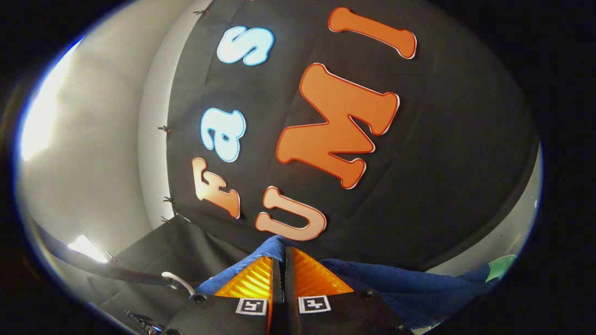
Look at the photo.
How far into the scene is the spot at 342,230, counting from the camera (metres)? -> 0.658 m, roughly.
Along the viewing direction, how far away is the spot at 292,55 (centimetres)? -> It's roughly 45.5 cm from the lens.
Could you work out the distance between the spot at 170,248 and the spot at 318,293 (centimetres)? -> 108.3 cm or so.
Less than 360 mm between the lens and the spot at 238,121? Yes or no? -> no
